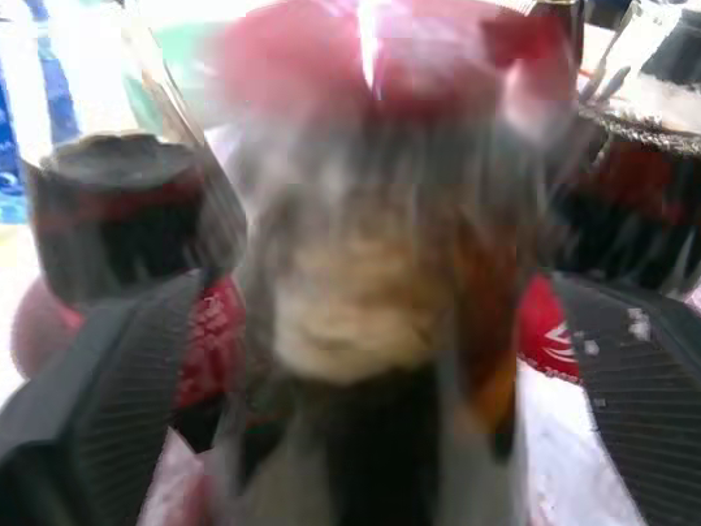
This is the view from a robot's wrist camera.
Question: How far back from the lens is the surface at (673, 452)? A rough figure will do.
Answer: 0.07 m

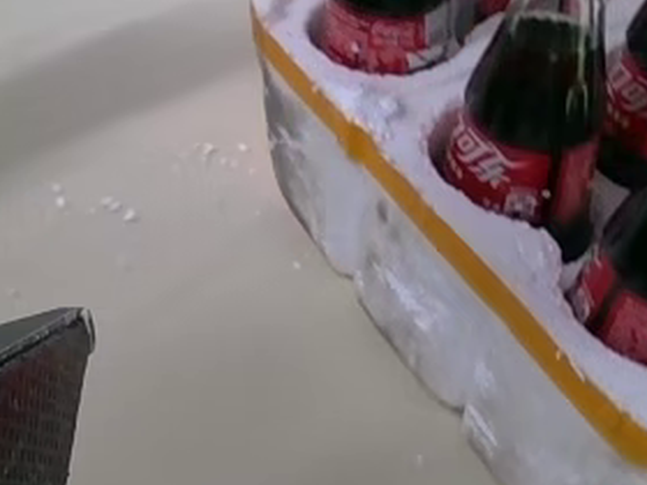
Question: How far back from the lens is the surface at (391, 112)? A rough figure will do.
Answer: 0.33 m

